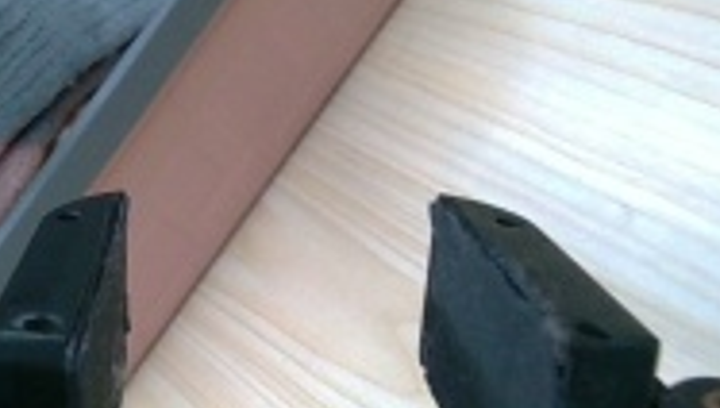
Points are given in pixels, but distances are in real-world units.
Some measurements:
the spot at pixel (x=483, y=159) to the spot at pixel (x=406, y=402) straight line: 8 centimetres
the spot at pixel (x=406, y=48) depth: 30 centimetres
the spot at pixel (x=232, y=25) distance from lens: 25 centimetres
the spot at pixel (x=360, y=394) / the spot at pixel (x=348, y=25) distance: 12 centimetres
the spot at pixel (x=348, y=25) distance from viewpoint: 29 centimetres
